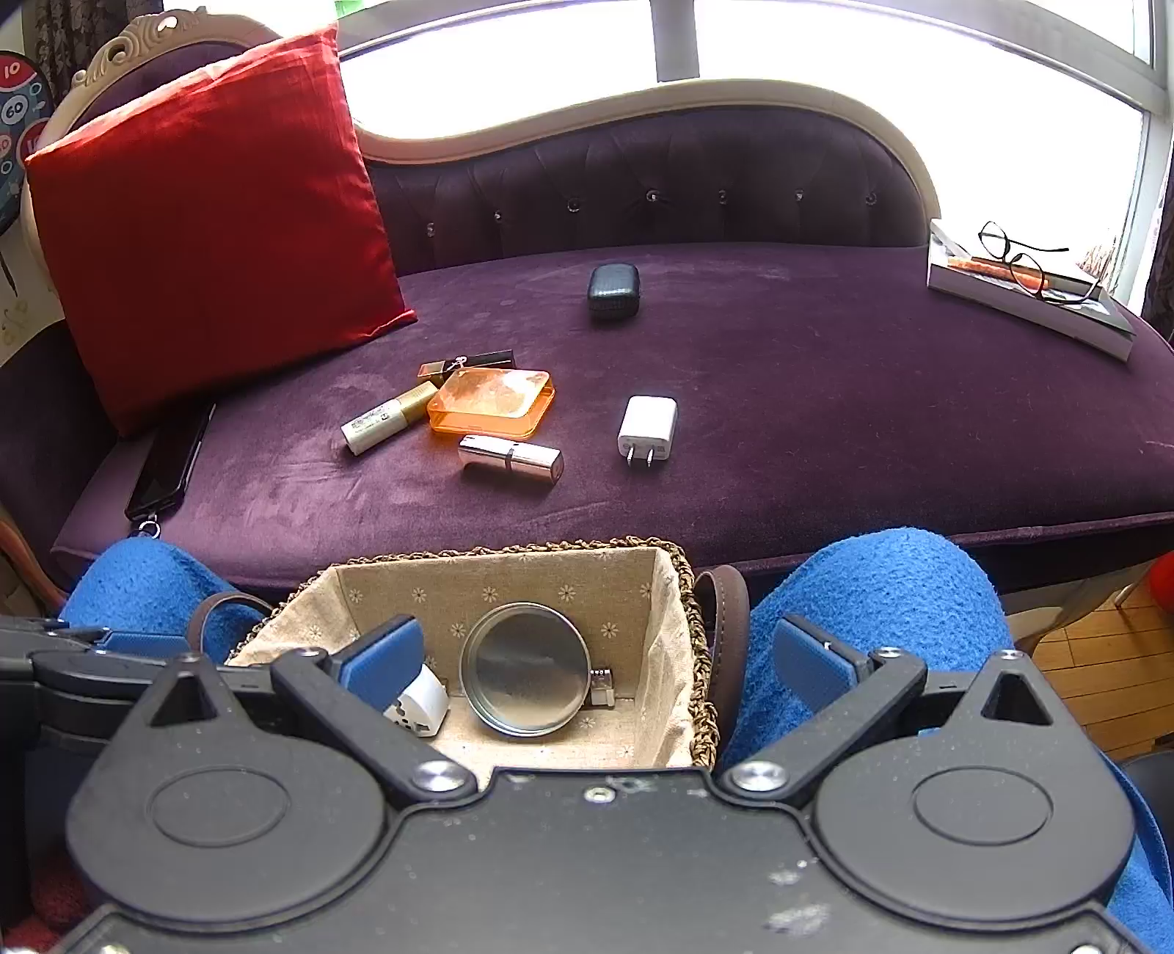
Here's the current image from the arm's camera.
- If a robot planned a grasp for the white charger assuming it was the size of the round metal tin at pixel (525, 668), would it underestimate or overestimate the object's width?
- Overestimate
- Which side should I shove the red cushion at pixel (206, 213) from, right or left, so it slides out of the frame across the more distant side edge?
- Left
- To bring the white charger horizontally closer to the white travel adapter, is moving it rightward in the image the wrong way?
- Yes
